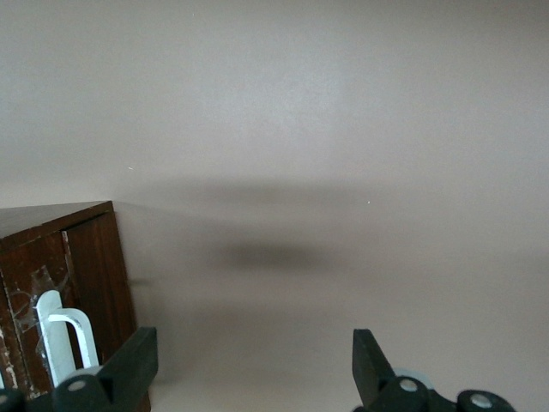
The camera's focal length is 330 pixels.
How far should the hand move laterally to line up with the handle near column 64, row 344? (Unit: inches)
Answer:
left 8.0
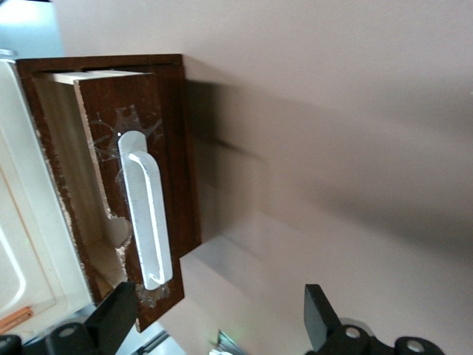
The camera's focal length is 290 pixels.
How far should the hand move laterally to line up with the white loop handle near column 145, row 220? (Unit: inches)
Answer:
left 3.7
